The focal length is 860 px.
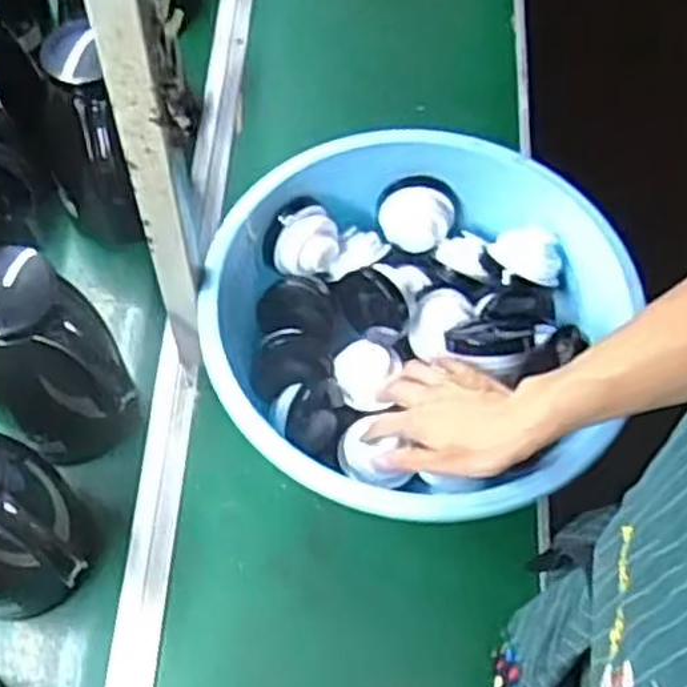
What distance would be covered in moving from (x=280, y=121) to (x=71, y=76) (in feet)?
1.980

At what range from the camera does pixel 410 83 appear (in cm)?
139.0

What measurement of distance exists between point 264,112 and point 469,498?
2.682 feet

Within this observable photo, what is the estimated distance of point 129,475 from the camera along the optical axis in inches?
32.29

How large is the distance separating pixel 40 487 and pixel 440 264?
0.430 meters

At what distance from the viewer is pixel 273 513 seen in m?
0.787

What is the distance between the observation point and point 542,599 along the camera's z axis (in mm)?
612

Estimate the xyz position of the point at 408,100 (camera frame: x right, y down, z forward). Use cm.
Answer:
(10.0, -38.7, 140.3)

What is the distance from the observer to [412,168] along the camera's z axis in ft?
2.782

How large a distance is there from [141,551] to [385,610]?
0.224 m

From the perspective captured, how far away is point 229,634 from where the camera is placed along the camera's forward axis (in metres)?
0.736

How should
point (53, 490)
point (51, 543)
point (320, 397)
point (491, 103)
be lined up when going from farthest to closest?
point (491, 103) > point (320, 397) > point (53, 490) > point (51, 543)

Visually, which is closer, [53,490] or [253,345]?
[53,490]

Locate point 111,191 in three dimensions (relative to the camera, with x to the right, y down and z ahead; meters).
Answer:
(-0.219, -0.143, 0.799)

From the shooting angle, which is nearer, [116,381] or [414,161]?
[116,381]

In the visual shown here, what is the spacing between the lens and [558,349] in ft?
2.480

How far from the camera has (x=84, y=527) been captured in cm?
79.2

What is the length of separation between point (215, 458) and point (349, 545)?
151mm

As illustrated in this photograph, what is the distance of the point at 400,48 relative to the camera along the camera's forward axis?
1345 millimetres

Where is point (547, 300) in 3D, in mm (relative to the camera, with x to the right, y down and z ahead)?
(191, -40, 835)

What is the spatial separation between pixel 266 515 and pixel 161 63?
427 millimetres

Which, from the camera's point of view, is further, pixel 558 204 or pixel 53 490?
pixel 558 204

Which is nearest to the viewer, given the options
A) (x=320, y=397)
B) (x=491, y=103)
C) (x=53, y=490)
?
(x=53, y=490)
